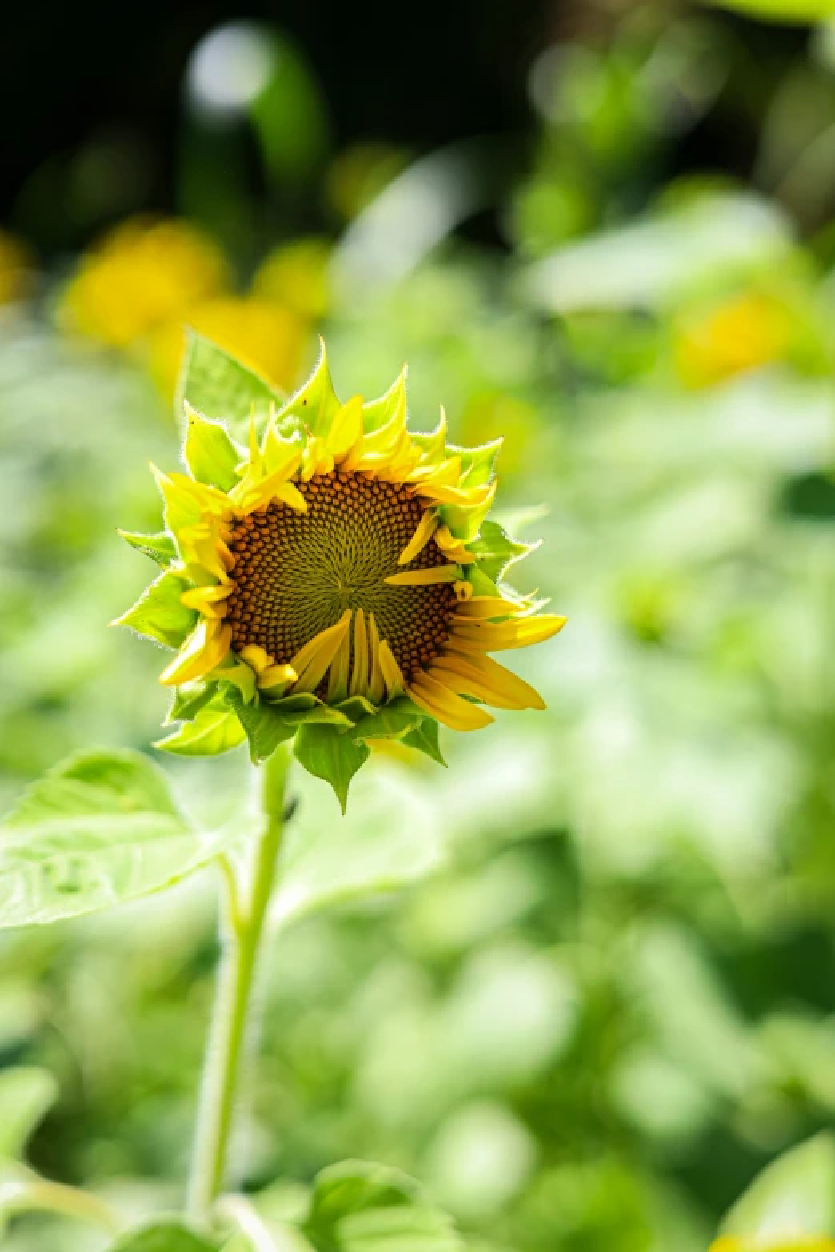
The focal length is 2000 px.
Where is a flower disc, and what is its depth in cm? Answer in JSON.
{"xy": [336, 571], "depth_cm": 54.6}
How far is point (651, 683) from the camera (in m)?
0.911
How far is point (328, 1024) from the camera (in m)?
1.033
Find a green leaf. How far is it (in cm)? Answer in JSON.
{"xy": [357, 843], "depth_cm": 63.6}
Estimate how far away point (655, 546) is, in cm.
100.9
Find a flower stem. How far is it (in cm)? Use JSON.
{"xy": [235, 993], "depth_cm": 58.6}
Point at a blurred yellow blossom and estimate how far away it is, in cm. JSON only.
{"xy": [143, 280], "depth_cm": 150.9}
